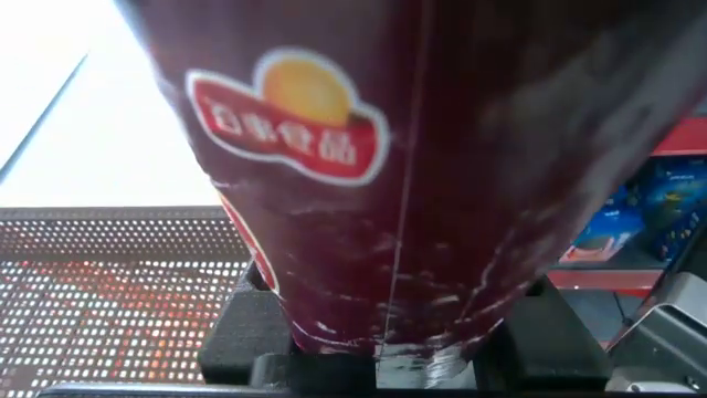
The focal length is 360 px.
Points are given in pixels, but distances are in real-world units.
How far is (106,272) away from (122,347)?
0.10 metres

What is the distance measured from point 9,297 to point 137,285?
163 millimetres

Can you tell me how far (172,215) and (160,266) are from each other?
8.4cm

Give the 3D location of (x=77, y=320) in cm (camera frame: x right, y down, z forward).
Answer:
(-34.0, 14.6, 44.0)

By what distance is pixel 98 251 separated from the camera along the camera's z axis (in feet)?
1.52

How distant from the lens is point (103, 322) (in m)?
0.44

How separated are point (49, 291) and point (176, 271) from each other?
0.16 m

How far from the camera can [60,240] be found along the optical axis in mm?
457

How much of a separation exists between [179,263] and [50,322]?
0.537ft

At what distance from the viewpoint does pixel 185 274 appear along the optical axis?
462 mm

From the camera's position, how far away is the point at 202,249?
45.9 cm

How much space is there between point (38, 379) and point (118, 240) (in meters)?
0.17

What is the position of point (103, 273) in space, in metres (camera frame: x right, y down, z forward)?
(-0.327, 0.094, 0.466)

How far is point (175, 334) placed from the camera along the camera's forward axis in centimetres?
43.1

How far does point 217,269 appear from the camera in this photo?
0.47 meters

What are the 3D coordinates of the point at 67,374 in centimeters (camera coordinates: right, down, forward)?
(-33.1, 20.0, 41.3)

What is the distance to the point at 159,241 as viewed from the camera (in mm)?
453

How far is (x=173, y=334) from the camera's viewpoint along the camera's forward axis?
431mm
